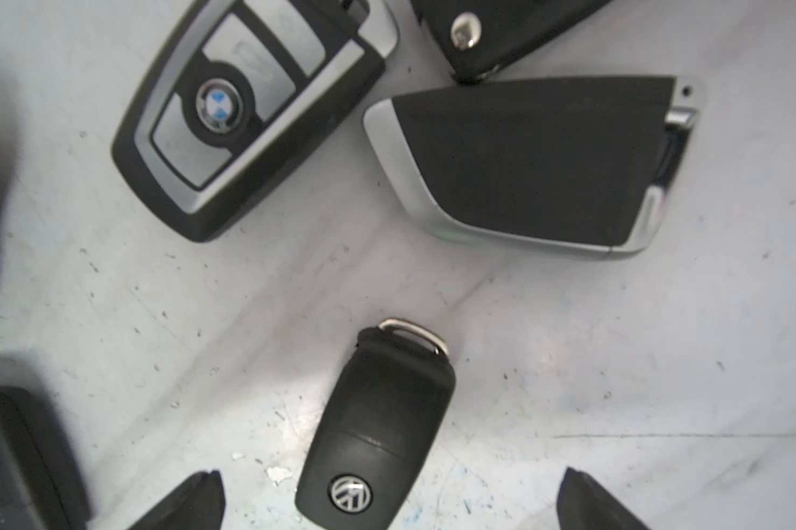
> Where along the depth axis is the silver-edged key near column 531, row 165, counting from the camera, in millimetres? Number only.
87
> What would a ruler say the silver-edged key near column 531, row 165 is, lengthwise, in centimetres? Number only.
7.1
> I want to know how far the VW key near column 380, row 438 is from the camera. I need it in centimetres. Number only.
10.4
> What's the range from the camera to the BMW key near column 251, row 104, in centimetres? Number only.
8.6
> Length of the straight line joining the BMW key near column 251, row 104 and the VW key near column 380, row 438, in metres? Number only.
0.088
